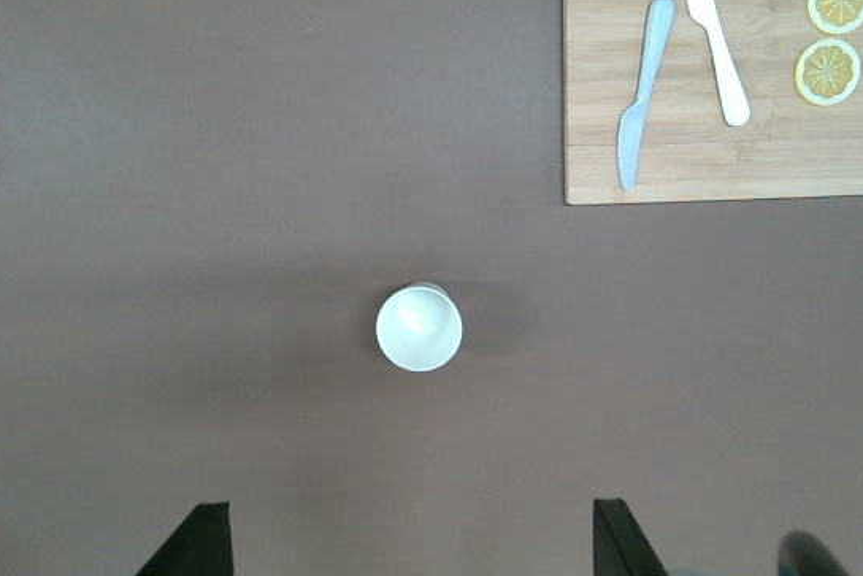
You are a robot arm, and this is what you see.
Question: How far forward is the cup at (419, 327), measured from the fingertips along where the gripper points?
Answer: 0.425 m.

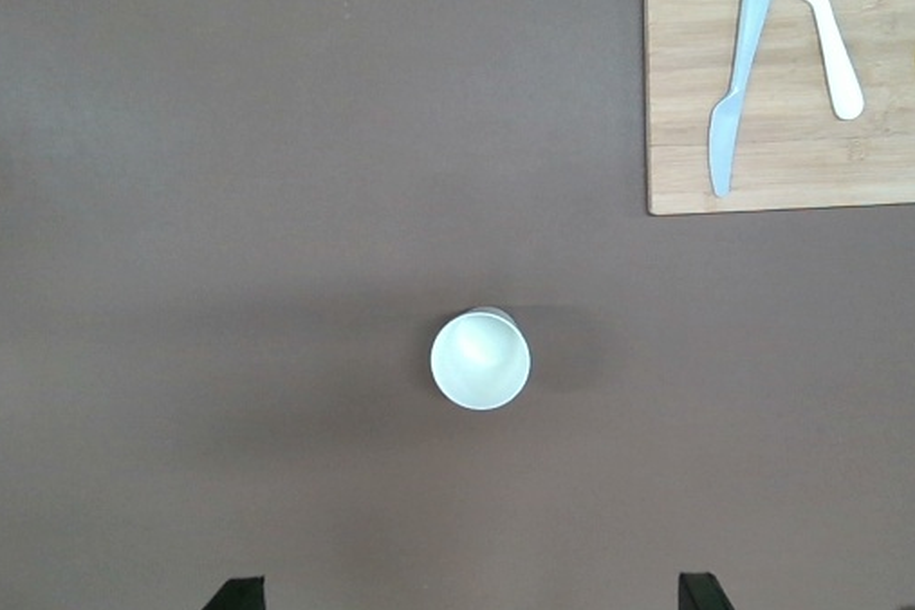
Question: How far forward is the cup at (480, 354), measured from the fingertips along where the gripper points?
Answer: 0.421 m.

